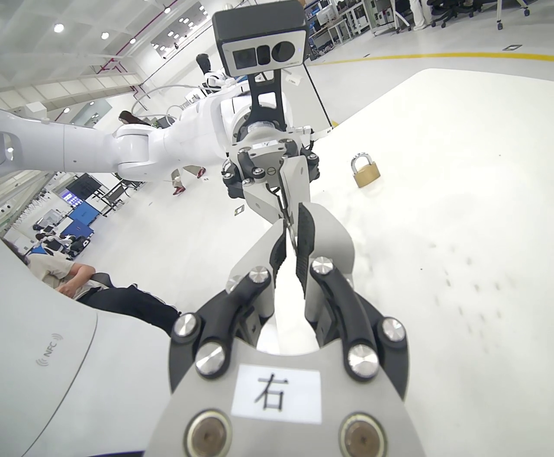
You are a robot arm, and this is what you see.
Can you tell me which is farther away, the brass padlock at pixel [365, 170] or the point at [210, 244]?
The point at [210, 244] is deeper.
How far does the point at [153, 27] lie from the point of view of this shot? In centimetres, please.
Looks like 494 cm.
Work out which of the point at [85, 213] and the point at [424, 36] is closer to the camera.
The point at [424, 36] is the nearer one.
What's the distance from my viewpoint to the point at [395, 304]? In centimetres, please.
I'd estimate 23 cm.
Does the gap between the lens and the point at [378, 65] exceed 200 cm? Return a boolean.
True
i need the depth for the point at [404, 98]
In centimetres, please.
It's about 51 cm away.
